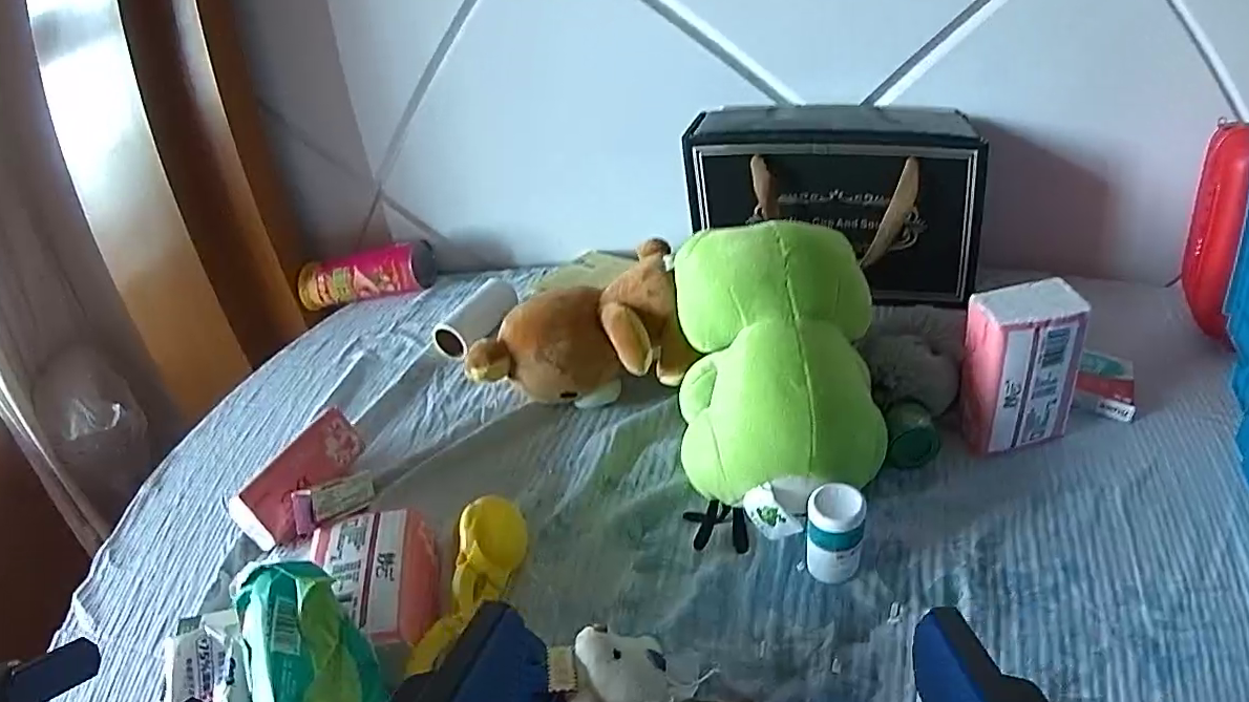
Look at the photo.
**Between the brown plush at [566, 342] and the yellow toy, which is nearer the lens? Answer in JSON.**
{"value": "yellow toy"}

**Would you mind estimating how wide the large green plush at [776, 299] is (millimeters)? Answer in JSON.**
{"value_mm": 114}

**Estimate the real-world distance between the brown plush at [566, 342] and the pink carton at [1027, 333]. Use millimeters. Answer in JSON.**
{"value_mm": 333}

